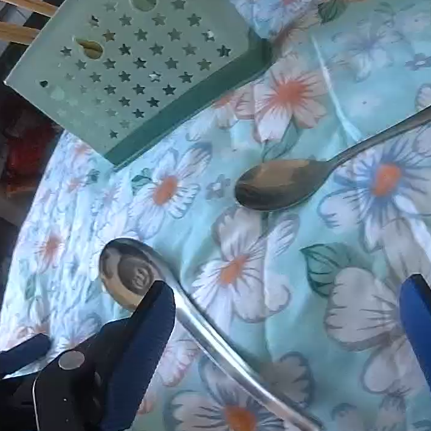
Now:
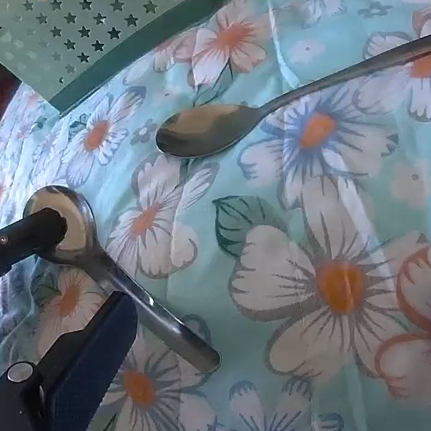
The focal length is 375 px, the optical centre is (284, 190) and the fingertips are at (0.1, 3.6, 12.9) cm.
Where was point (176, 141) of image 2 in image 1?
[256, 195]
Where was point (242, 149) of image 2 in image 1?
[320, 200]
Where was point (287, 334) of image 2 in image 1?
[379, 359]
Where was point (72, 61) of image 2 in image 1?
[127, 117]
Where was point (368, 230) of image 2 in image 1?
out of view
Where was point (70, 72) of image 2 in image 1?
[125, 127]
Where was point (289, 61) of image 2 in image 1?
[349, 115]
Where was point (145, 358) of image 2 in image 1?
[247, 395]
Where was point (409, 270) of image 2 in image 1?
out of view
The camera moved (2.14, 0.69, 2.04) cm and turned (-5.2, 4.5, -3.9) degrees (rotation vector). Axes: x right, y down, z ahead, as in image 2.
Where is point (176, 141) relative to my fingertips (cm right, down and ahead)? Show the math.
Match in image 1: (256, 195)
Lens distortion: too large to triangulate
Depth ≈ 17.4 cm
Right of the camera ≈ -5.2 cm
Down from the camera ≈ -2.3 cm
Offset = (right, down, depth) − fingertips = (-5.2, -2.3, 17.4) − (0.1, 3.6, 12.9) = (-5.3, -5.9, 4.5) cm
If I closed now, would that point be between the fingertips? no
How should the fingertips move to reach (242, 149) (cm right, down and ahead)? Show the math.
Match in image 1: (320, 200)
Lens distortion: small
Corrected for the turn = (320, 200) rotated by (5.2, -4.5, 3.9) degrees = (291, 167)
Disparity in x = 291 − 242 = 49 px
Pixels from centre = 291 − 284 = 7 px
Depth = (focal length × move right − pixels from centre × move ahead) ÷ disparity = (375 × 2.14 − 7 × 2.04) ÷ 49 = (802.5 − 14.28) ÷ 49 = 788.22 ÷ 49 = 16.1 cm
Right of the camera = (x − centre x) × depth ÷ focal length = (242 − 284) × 16.1 ÷ 375 = -1.8 cm
Down from the camera = (y − centre y) × depth ÷ focal length = (149 − 190) × 16.1 ÷ 375 = -1.8 cm
Offset = (right, down, depth) − fingertips = (-1.8, -1.8, 16.1) − (0.1, 3.6, 12.9) = (-1.9, -5.4, 3.2) cm
If I closed now, would that point be between the fingertips? no
